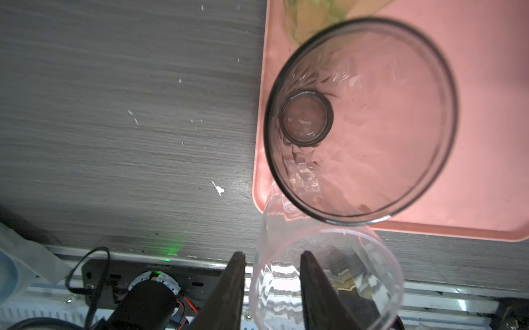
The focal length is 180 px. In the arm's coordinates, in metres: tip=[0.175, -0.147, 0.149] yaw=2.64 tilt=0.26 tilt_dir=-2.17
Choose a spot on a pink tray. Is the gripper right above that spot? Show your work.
Pink tray: pixel (474, 204)
Going straight down, the gripper lands at: (266, 176)
Error right in the picture ≈ 0.274 m
Error up in the picture ≈ -0.037 m
Picture right, in the arm's axes = (cos(yaw), sin(yaw)) = (cos(2.64), sin(2.64)) = (-0.877, 0.481)
Picture up, in the arm's axes = (-sin(yaw), cos(yaw)) = (-0.481, -0.877)
Move = error right · picture right + error up · picture up = 0.274 · (-0.877, 0.481) + (-0.037) · (-0.481, -0.877) = (-0.223, 0.164) m
Goal = tip + move = (0.175, -0.147) + (-0.223, 0.164) = (-0.048, 0.017) m
Distance to move = √((-0.223)² + 0.164²) = 0.277 m
Lined up (within 0.02 m)? 0.277 ≥ 0.02, so no
